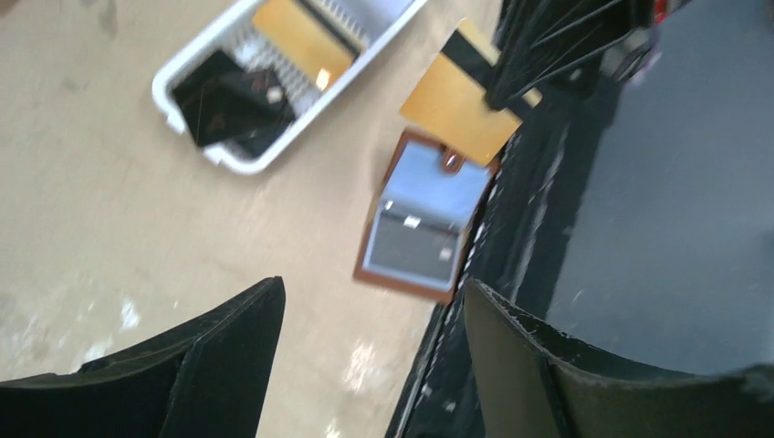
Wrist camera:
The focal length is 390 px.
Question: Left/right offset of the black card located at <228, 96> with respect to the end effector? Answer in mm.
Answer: left: 125 millimetres

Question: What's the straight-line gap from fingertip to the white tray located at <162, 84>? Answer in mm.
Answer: 261 millimetres

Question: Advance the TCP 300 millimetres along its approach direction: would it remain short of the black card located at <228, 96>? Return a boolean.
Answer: false

